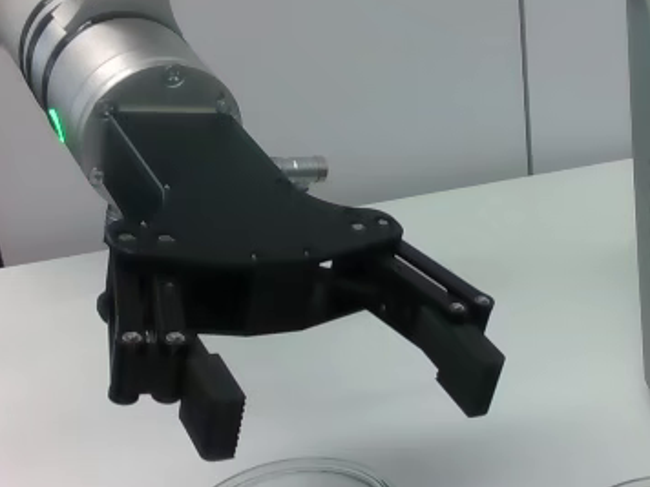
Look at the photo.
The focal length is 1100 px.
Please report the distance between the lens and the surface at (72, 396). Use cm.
Depth: 57.6 cm.

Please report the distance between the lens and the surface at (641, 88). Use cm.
Depth: 42.3 cm.

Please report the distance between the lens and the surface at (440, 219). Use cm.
Depth: 74.6 cm.

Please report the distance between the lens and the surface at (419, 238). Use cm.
Depth: 71.8 cm.

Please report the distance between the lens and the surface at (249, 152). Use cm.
Depth: 38.1 cm.

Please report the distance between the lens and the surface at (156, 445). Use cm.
Depth: 51.7 cm.

